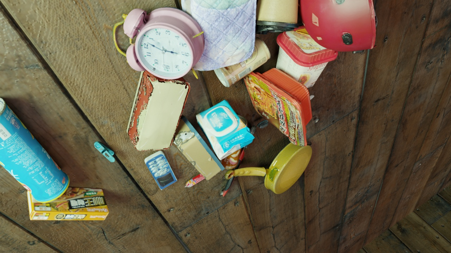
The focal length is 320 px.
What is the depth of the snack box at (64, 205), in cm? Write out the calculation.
Edge pixels: (27, 203), (106, 203)
True size ≈ 16.7 cm
Size in the image = 106 - 27 = 79 px
Distance from the camera = focal length * true size / size in the image = 320 * 16.7 / 79 = 67.6 cm
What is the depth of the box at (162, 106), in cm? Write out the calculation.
Edge pixels: (165, 79), (147, 150)
True size ≈ 15.0 cm
Size in the image = sqrt((165 - 147)^2 + (150 - 79)^2) = 73 px
Distance from the camera = focal length * true size / size in the image = 320 * 15.0 / 73 = 65.8 cm
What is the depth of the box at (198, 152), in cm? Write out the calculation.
Edge pixels: (179, 121), (220, 171)
True size ≈ 15.6 cm
Size in the image = sqrt((220 - 179)^2 + (171 - 121)^2) = 65 px
Distance from the camera = focal length * true size / size in the image = 320 * 15.6 / 65 = 76.8 cm
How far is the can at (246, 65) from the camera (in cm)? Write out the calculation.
Edge pixels: (220, 81), (266, 45)
True size ≈ 12.7 cm
Size in the image = sqrt((266 - 220)^2 + (81 - 45)^2) = 58 px
Distance from the camera = focal length * true size / size in the image = 320 * 12.7 / 58 = 70.1 cm
